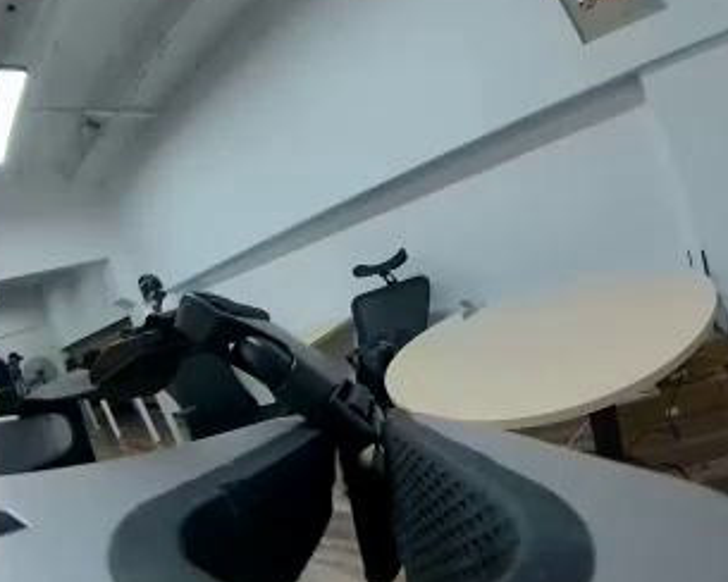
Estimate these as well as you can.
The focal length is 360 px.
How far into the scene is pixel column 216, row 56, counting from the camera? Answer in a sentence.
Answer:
Pixel column 216, row 56 lies at roughly 238.2 centimetres from the camera.
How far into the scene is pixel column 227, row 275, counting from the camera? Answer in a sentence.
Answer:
Pixel column 227, row 275 lies at roughly 302.7 centimetres from the camera.
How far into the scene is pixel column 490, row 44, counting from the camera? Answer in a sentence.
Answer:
Pixel column 490, row 44 lies at roughly 154.5 centimetres from the camera.
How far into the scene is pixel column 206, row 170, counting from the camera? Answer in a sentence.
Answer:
Pixel column 206, row 170 lies at roughly 276.2 centimetres from the camera.
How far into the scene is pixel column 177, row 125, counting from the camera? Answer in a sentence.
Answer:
Pixel column 177, row 125 lies at roughly 280.9 centimetres from the camera.
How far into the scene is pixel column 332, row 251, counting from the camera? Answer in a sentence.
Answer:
Pixel column 332, row 251 lies at roughly 243.3 centimetres from the camera.
